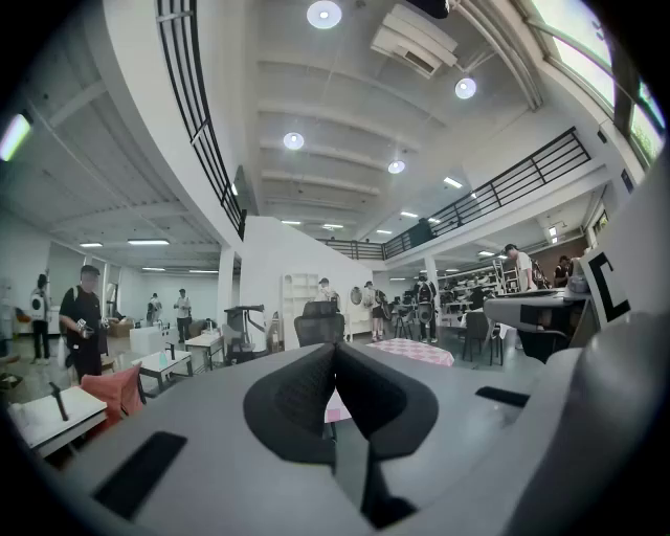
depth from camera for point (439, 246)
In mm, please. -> roughly 4841 mm
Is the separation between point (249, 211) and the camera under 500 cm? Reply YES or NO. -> NO
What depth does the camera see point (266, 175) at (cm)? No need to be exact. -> roughly 589 cm
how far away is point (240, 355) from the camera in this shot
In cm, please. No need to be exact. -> roughly 238 cm
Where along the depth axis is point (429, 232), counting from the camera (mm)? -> roughly 5443 mm
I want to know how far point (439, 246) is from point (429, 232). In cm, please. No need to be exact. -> roughly 84 cm
